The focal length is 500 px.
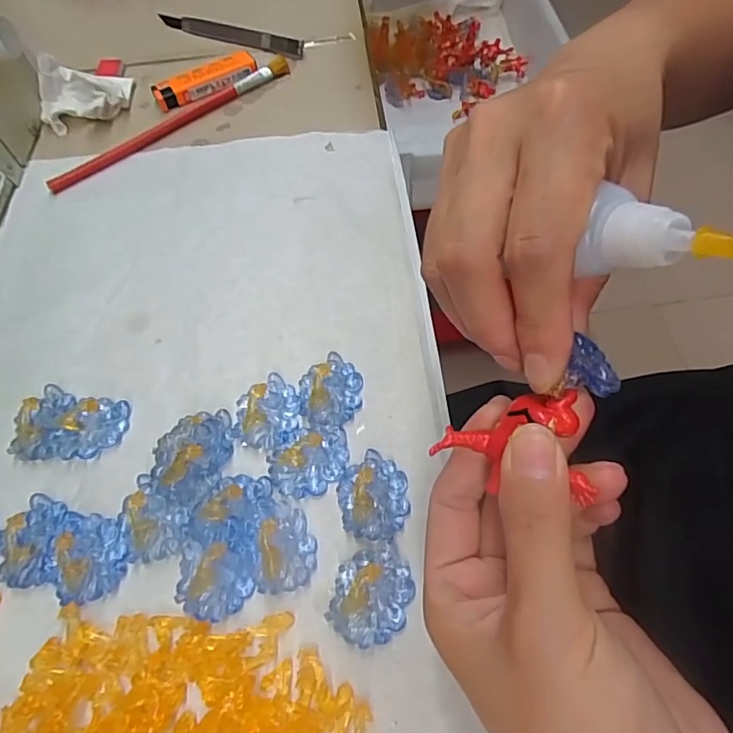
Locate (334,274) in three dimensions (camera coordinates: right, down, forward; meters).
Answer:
(-0.018, -0.053, 0.290)

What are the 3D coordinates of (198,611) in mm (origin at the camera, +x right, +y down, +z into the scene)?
(-66, 95, 196)

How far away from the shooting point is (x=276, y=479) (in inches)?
8.86

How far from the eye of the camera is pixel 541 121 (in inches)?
5.09

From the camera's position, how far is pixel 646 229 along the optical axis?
0.408ft

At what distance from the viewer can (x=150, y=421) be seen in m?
0.249

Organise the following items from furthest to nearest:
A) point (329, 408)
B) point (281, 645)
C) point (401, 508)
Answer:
point (329, 408), point (401, 508), point (281, 645)

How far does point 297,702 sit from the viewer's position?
182 millimetres

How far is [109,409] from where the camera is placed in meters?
0.248

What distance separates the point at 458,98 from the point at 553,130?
704 millimetres

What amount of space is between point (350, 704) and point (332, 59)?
427 millimetres

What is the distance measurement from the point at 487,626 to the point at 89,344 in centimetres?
24.3

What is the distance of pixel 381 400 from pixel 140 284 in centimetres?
16.1

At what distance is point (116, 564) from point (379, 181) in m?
0.258

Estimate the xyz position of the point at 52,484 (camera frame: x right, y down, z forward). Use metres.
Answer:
(-0.148, 0.056, 0.236)

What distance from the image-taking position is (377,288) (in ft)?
0.924

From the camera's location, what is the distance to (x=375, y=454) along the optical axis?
228 mm

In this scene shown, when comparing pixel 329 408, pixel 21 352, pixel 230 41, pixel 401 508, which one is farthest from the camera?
pixel 230 41

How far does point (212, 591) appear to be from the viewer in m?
0.201

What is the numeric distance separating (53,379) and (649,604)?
0.310m

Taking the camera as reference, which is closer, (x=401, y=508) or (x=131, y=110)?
(x=401, y=508)

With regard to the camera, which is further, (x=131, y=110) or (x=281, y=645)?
(x=131, y=110)

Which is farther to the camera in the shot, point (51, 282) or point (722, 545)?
point (51, 282)
